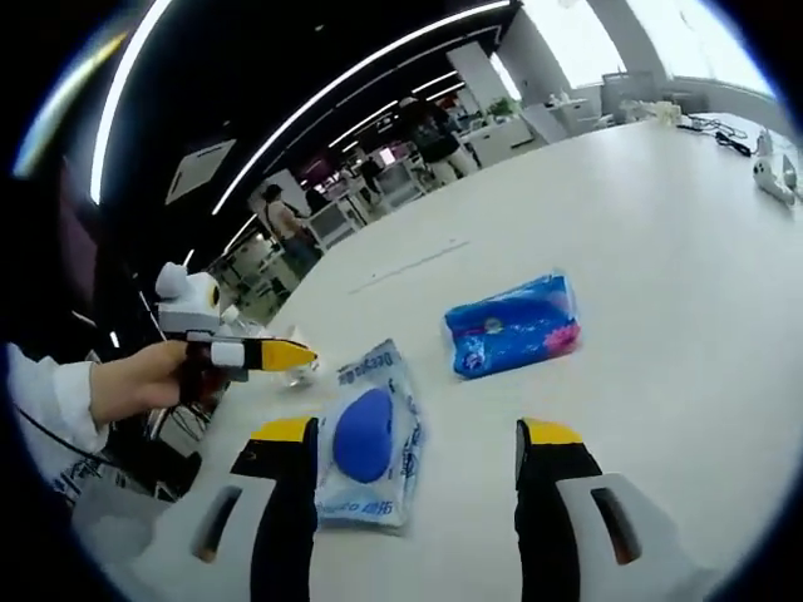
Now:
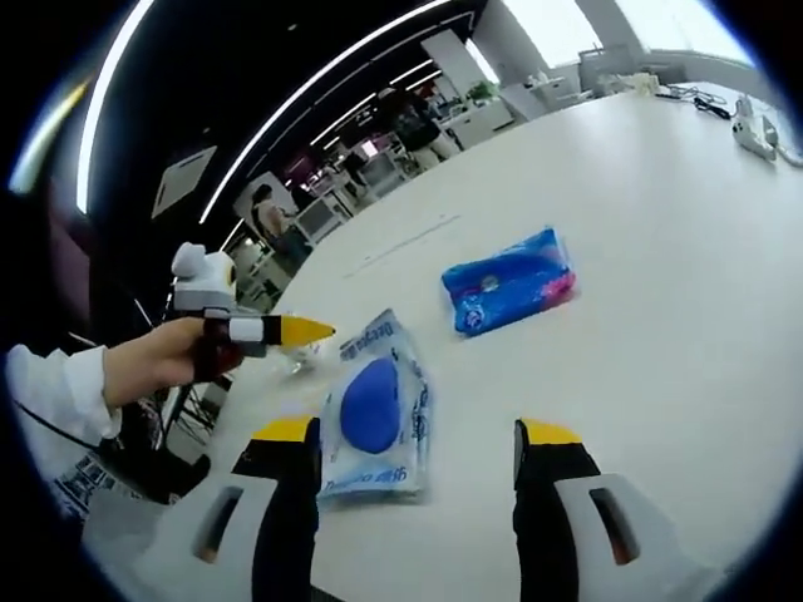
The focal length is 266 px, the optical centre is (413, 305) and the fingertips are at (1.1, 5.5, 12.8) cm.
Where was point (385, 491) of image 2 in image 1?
[370, 522]
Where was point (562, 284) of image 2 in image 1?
[566, 335]
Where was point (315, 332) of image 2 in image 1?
[300, 359]
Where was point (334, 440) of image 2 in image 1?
[325, 465]
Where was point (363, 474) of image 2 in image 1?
[350, 503]
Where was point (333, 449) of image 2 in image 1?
[323, 473]
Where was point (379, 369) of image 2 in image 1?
[375, 399]
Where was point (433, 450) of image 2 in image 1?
[420, 488]
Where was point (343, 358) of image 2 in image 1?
[340, 381]
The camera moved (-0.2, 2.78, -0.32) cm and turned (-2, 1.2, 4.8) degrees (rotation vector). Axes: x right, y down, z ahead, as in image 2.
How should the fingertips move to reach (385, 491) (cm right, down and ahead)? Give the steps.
Match in image 1: (370, 522)
Lens distortion: too large to triangulate
Estimated depth ≈ 16.6 cm
Right of the camera ≈ -2.1 cm
Down from the camera ≈ 14.2 cm
Offset = (right, down, depth) - fingertips = (-2.1, 14.2, 16.6) - (1.1, 5.5, 12.8) = (-3.2, 8.7, 3.8) cm
Between the fingers? no
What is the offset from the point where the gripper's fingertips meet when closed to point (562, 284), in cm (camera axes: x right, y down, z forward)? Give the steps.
Match in image 1: (566, 335)
Lens distortion: too large to triangulate
Estimated depth ≈ 21.6 cm
Right of the camera ≈ 13.6 cm
Down from the camera ≈ -2.0 cm
Offset = (right, down, depth) - fingertips = (13.6, -2.0, 21.6) - (1.1, 5.5, 12.8) = (12.5, -7.5, 8.8) cm
Between the fingers? no
